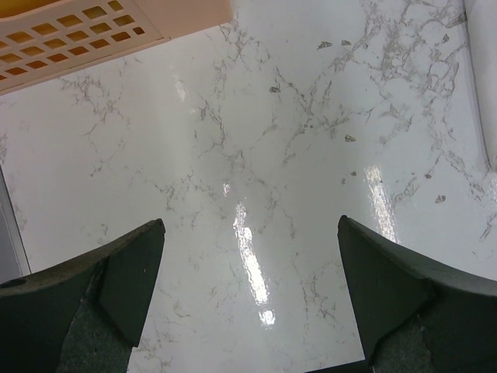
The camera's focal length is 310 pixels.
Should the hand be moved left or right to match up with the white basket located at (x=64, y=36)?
Left.
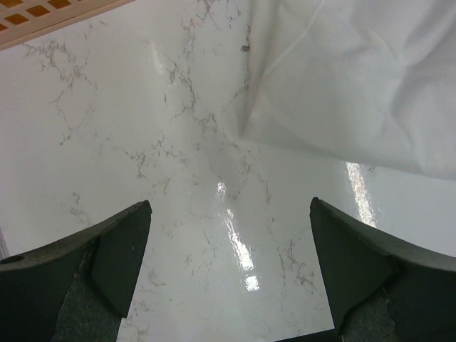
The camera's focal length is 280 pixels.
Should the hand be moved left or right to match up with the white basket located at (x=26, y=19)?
Left.
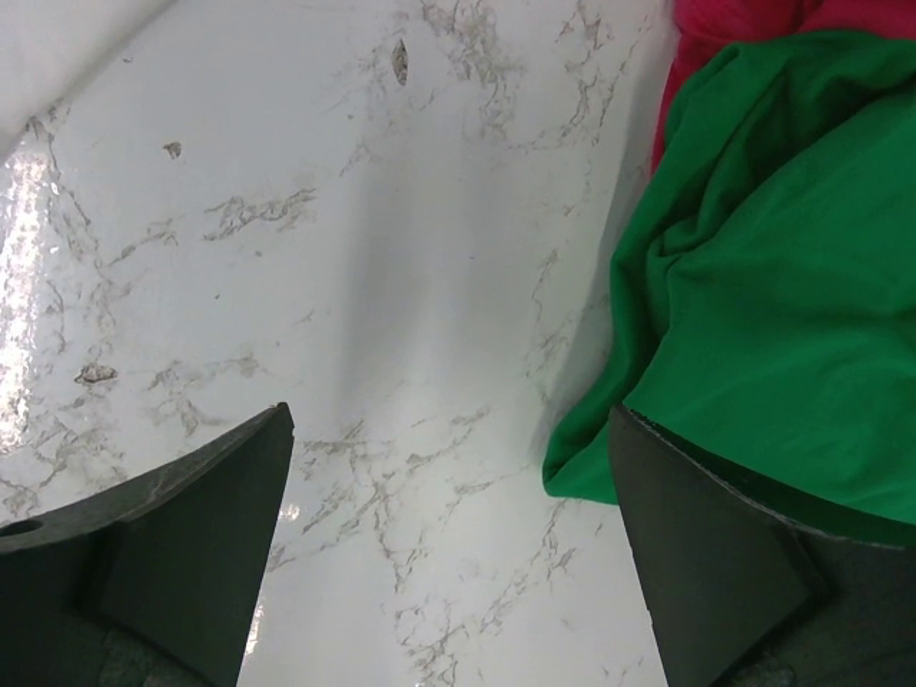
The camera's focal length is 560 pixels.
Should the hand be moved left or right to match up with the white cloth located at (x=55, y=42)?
Left.
